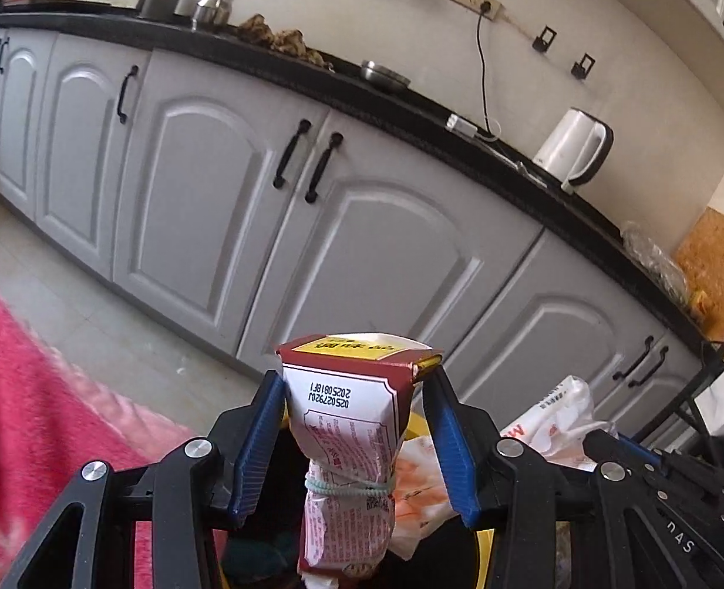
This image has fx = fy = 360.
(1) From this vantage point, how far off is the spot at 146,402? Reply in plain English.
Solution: The spot at 146,402 is at a depth of 70.7cm.
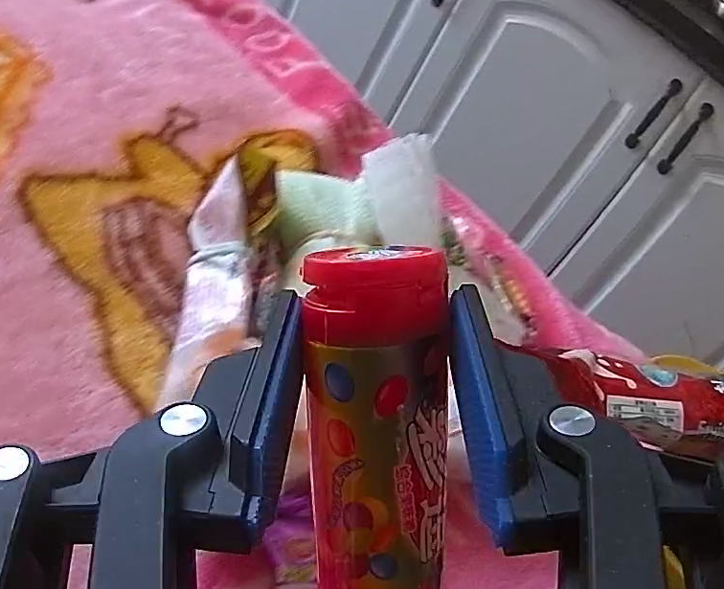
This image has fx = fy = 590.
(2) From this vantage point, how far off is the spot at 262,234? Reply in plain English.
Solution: The spot at 262,234 is at a depth of 28.1cm.
